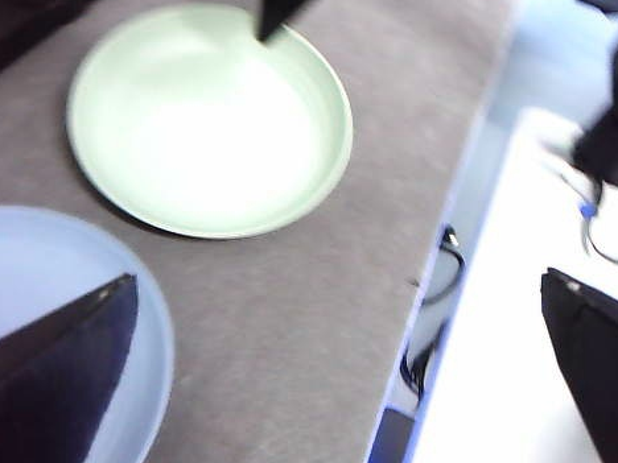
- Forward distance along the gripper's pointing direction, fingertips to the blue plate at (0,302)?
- 18.8 centimeters
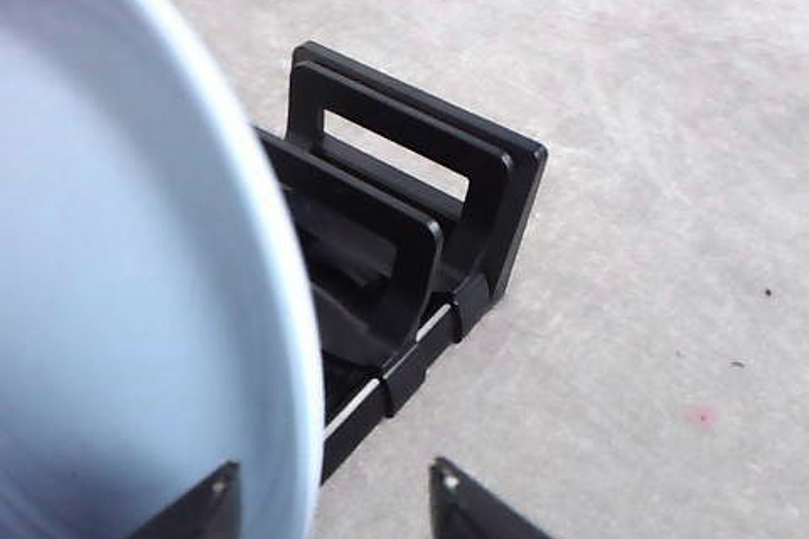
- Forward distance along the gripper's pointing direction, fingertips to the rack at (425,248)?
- 14.1 centimeters
